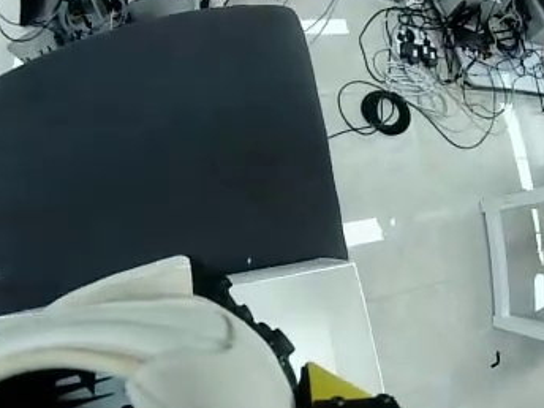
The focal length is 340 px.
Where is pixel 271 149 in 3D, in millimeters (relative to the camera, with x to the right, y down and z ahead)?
(-1, -69, 418)

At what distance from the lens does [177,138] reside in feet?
1.358

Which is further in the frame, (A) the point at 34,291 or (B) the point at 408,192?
(B) the point at 408,192

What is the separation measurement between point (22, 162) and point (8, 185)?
1.70 inches

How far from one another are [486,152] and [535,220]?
1.395 ft

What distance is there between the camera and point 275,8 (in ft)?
1.491

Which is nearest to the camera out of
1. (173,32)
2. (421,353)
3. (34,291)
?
(34,291)

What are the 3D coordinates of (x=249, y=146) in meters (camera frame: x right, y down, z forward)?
(-0.029, -0.073, 0.417)

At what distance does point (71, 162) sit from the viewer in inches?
15.82

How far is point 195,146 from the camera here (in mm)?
413

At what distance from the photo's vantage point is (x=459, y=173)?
4.097 ft

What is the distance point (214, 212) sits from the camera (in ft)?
1.321

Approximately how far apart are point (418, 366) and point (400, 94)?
112.1cm

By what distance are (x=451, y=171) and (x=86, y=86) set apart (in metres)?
1.312

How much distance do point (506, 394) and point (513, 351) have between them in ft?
0.764

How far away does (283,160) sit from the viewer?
0.417 meters

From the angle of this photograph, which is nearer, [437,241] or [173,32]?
[173,32]

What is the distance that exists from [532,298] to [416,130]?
96.8cm

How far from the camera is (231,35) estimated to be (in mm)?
441

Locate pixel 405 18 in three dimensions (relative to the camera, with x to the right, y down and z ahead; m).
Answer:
(0.626, -0.917, 1.337)

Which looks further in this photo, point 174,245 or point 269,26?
point 269,26

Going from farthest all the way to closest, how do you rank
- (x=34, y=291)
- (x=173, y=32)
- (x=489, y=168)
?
(x=489, y=168) → (x=173, y=32) → (x=34, y=291)

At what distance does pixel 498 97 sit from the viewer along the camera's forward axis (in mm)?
1316
